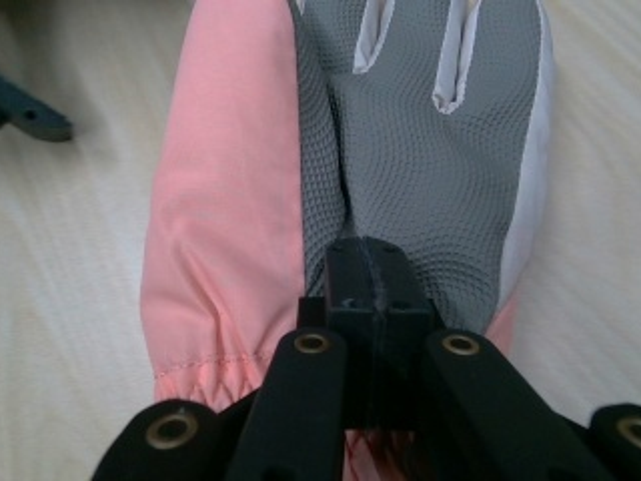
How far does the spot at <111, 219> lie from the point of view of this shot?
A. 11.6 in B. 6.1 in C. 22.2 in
B
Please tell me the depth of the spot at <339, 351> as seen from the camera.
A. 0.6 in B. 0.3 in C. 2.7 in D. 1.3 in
C
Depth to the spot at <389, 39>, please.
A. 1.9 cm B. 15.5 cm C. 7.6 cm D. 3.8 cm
B
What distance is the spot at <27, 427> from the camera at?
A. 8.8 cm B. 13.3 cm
B
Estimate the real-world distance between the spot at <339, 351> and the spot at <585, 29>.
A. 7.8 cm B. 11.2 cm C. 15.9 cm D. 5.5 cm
C
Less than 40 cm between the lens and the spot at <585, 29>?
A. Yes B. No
A
